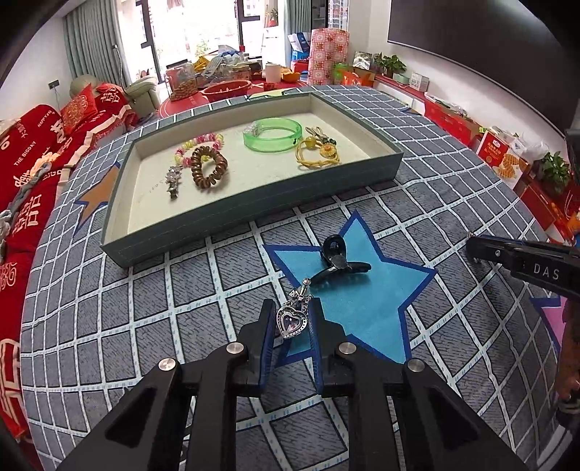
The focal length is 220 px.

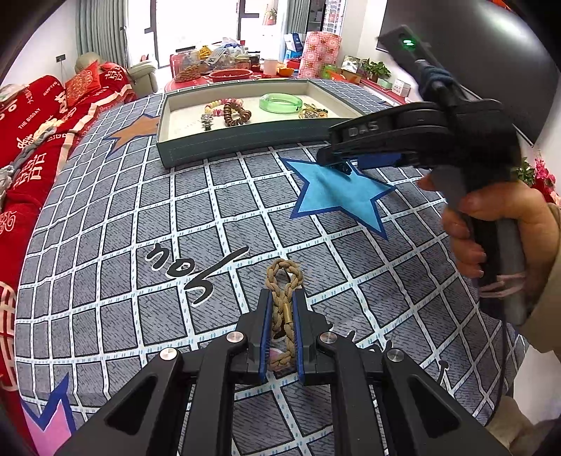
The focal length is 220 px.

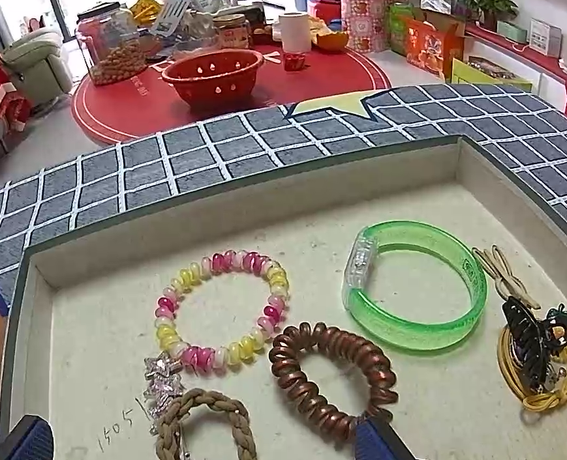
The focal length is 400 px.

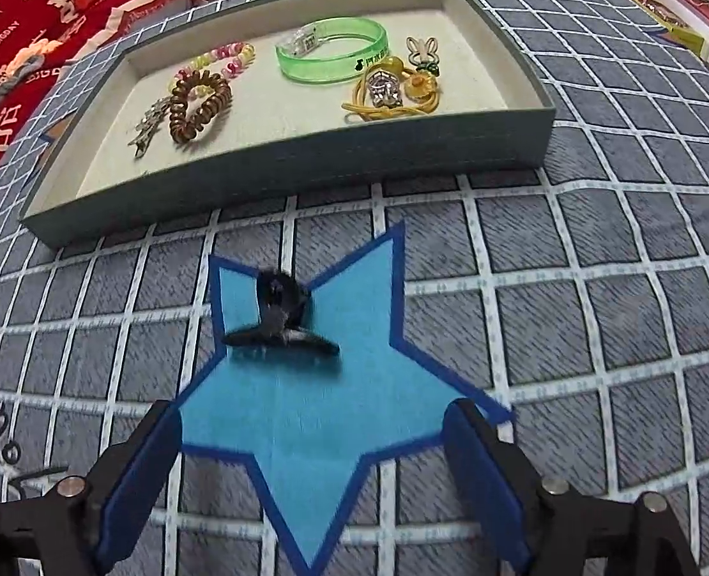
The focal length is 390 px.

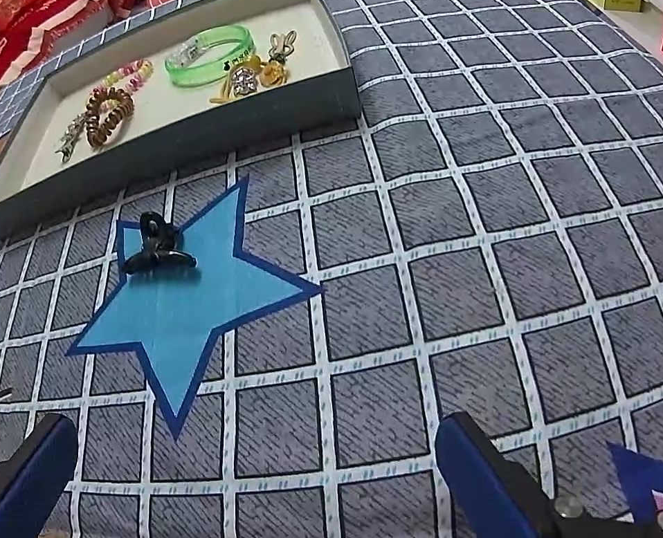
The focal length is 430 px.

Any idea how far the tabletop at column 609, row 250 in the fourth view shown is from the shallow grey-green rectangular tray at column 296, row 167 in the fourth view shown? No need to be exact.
0.14 m
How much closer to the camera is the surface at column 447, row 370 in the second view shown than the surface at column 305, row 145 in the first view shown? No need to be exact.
0.14 m
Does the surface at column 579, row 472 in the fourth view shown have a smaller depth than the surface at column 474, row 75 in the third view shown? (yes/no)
yes
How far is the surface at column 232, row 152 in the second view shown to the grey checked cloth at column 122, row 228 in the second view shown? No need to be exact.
0.15 m
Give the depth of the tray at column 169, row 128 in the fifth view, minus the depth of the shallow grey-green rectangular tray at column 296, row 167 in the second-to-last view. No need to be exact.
0.06 m
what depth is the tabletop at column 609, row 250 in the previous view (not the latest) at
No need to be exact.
0.14 m
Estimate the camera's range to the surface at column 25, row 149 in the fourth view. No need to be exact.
0.30 m
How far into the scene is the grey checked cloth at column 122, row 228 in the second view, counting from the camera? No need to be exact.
0.16 m
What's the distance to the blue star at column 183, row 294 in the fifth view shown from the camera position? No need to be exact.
0.20 m
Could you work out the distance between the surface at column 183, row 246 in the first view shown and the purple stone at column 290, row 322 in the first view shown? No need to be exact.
0.11 m
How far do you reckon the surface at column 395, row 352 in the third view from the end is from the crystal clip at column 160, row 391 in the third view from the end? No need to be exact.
0.10 m
